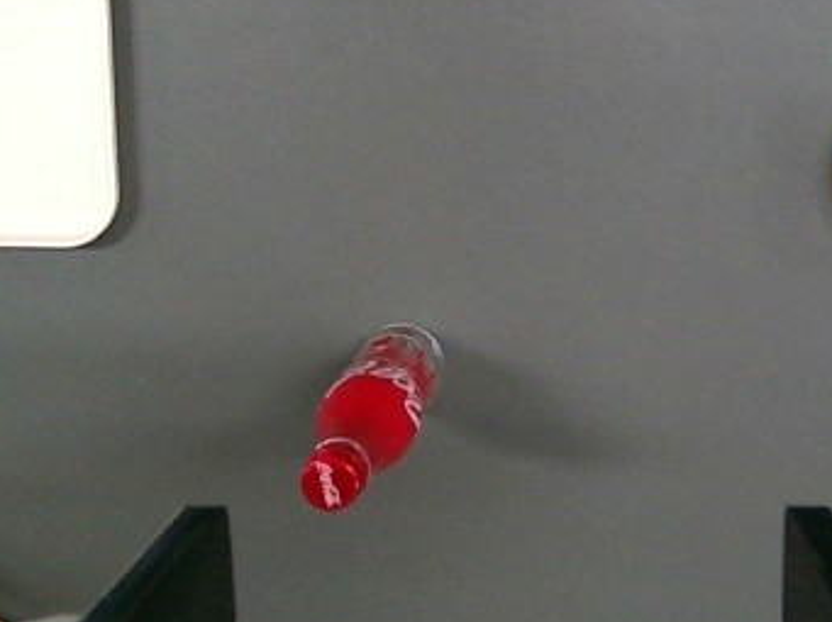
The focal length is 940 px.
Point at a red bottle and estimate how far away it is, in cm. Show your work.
Position in the image: (374, 408)
Edges: (325, 396), (412, 440)
Size in pixels = sqrt((412 - 325)^2 + (440 - 396)^2) = 97 px
True size: about 5.0 cm
Distance from the camera = focal length * true size / size in pixels = 940 * 5.0 / 97 = 48.5 cm
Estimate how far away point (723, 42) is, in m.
0.579
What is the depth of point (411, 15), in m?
0.578
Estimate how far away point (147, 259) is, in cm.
59.8
